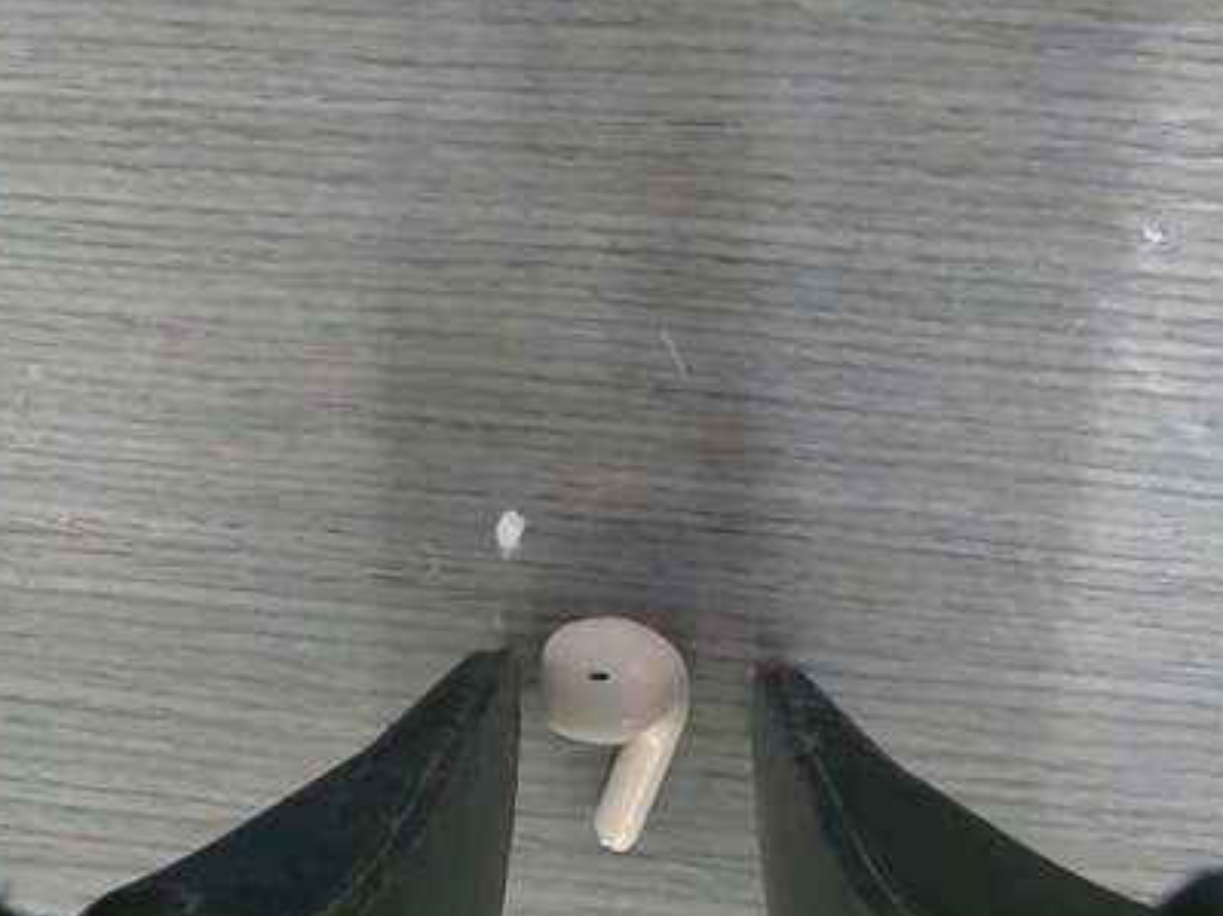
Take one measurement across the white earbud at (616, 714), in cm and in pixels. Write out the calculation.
Actual size ≈ 3.0 cm
Edges: (616, 617), (616, 850)
Size in pixels = 850 - 617 = 233 px
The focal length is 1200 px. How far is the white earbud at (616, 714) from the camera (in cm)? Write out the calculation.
Distance = focal length * actual size / size in pixels = 1200 * 3.0 / 233 = 15.5 cm
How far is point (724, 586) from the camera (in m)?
0.147
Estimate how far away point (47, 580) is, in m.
0.152
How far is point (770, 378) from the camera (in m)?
0.140
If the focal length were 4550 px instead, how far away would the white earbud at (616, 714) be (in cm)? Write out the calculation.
Distance = focal length * actual size / size in pixels = 4550 * 3.0 / 233 = 58.6 cm
